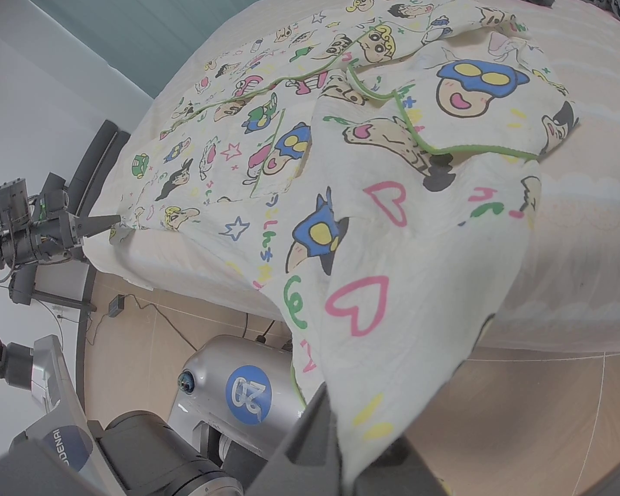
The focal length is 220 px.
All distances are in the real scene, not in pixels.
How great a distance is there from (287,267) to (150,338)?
105.3 centimetres

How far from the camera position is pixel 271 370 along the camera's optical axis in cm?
27.8

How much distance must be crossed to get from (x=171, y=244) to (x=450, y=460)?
618 millimetres

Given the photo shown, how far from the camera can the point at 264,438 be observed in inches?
9.49

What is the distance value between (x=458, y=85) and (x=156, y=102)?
3.165 ft

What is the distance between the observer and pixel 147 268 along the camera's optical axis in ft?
0.91

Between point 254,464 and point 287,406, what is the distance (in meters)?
0.19

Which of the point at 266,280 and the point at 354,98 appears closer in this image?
the point at 266,280

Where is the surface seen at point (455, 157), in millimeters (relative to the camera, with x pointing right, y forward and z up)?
(93, 124, 62)

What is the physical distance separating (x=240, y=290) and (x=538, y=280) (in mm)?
200

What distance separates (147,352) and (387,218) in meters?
1.16

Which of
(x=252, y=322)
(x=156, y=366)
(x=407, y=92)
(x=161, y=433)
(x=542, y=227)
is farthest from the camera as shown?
(x=156, y=366)

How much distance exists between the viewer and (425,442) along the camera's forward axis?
1.074ft

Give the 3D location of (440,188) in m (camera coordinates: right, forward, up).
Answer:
(0.079, 0.122, 0.038)

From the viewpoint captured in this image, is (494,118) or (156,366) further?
(156,366)

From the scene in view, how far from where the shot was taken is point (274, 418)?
0.800 feet

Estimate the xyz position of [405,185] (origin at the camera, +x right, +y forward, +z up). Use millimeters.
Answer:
(58, 127, 39)

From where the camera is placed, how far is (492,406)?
11.70 inches

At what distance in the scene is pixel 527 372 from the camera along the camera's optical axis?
0.29m

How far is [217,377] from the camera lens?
0.992ft

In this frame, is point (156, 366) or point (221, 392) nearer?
point (221, 392)

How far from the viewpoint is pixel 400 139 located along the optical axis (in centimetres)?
14.2

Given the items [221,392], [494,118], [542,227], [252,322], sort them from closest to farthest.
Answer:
[542,227], [494,118], [221,392], [252,322]
